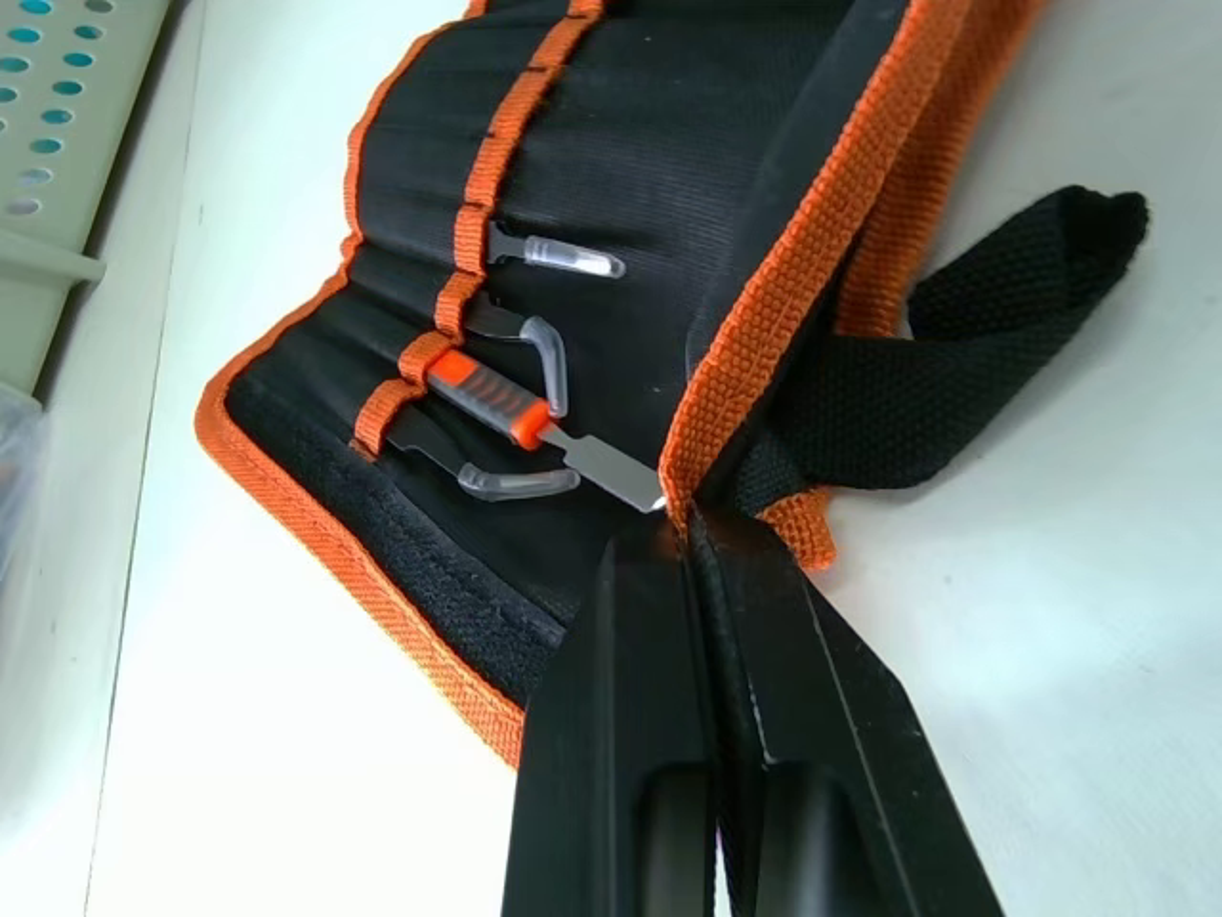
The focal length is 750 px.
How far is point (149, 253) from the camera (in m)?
0.305
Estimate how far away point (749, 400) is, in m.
0.098
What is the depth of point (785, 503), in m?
0.104
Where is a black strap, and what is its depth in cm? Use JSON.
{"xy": [953, 363], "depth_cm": 9.7}
